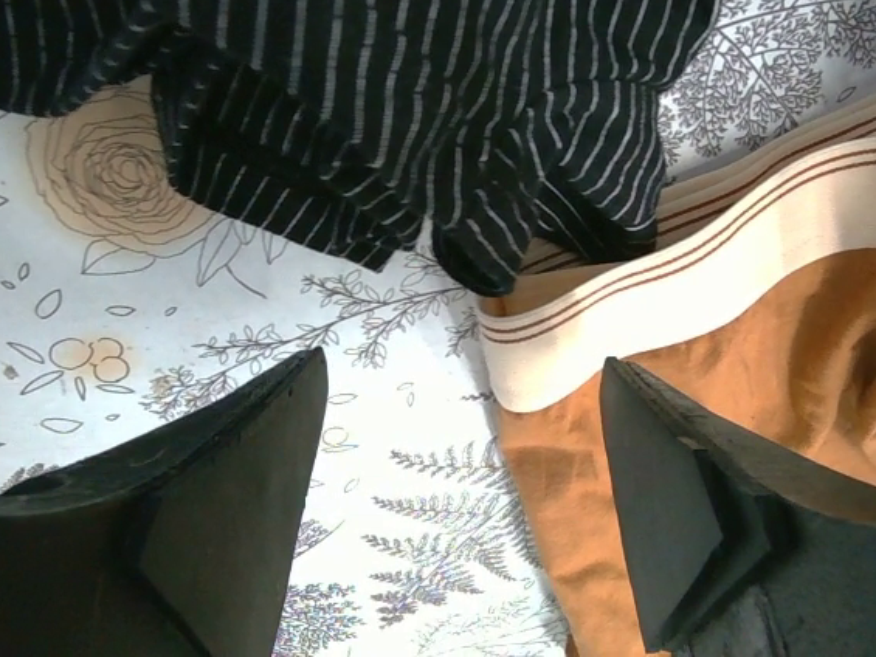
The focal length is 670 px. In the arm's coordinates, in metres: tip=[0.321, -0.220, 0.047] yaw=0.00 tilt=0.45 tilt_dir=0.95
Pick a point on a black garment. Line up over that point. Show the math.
Black garment: at (413, 64)
Where the gripper would land: (429, 300)
Offset right in the picture ≈ -0.012 m
Offset up in the picture ≈ 0.070 m
Picture right, in the arm's axes = (cos(yaw), sin(yaw)) = (cos(0.00), sin(0.00)) = (1.000, 0.000)
Picture up, in the arm's axes = (-sin(yaw), cos(yaw)) = (0.000, 1.000)
Move = offset right · picture right + offset up · picture up = -0.012 · (1.000, 0.000) + 0.070 · (0.000, 1.000) = (-0.012, 0.070) m
Goal = tip + move = (0.321, -0.220) + (-0.012, 0.070) = (0.309, -0.150) m
Distance to move = √((-0.012)² + 0.070²) = 0.071 m
Already lined up (within 0.02 m)? 0.071 ≥ 0.02, so no
